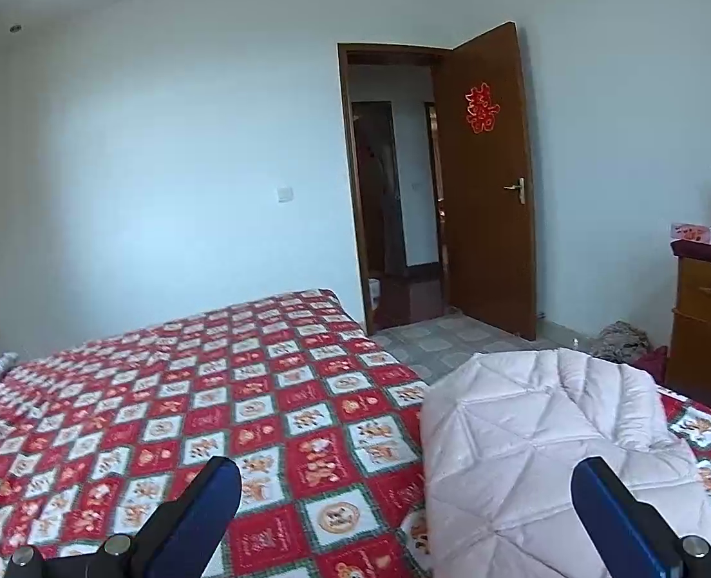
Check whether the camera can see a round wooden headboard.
no
Does the photo show a bed?
yes
